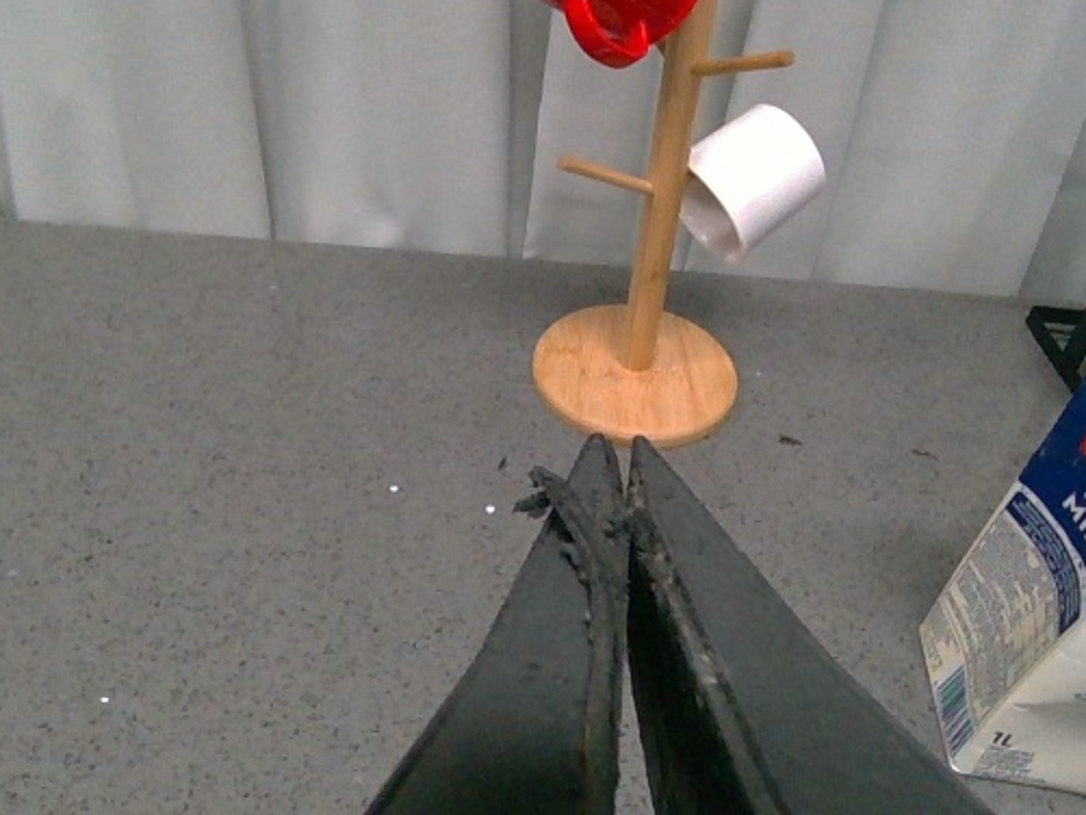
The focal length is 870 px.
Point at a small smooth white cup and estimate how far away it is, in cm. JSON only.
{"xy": [755, 170], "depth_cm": 46.9}
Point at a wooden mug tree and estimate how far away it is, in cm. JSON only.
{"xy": [625, 371], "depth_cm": 54.4}
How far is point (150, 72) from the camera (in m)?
0.599
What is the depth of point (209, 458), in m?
0.477
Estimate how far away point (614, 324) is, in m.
0.585
